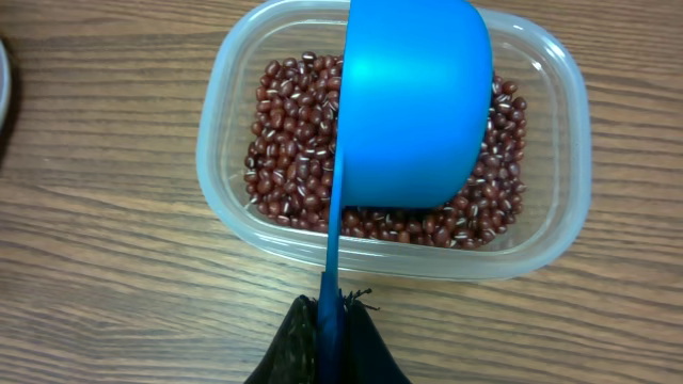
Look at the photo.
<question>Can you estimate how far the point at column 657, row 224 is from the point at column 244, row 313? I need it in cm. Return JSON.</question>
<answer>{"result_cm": 24.8}</answer>
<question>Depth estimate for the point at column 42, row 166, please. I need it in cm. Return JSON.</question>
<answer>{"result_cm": 21.2}</answer>
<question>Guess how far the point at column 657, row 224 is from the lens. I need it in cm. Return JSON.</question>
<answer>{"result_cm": 20.5}</answer>
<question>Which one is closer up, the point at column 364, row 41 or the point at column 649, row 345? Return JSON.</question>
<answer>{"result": "point at column 364, row 41"}</answer>
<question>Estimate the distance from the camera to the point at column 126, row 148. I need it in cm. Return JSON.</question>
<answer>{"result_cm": 21.4}</answer>
